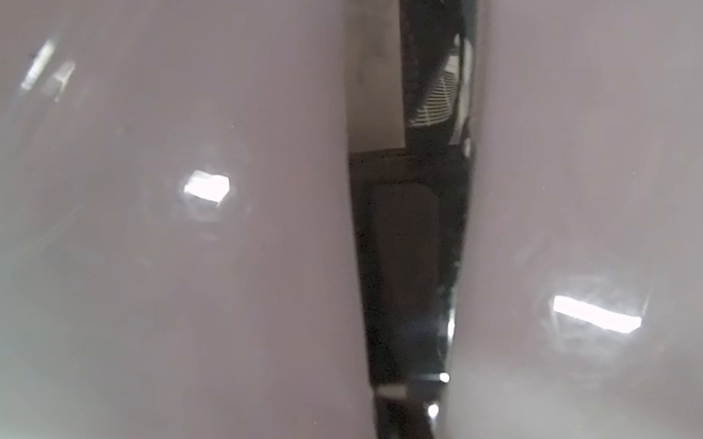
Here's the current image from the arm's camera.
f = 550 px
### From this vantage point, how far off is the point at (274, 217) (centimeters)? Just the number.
7

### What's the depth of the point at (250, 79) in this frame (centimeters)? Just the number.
7

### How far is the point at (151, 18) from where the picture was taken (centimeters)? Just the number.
7

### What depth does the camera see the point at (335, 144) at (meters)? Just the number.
0.07

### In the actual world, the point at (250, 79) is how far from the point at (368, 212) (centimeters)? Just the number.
2

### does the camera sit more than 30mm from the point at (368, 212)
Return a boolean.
True

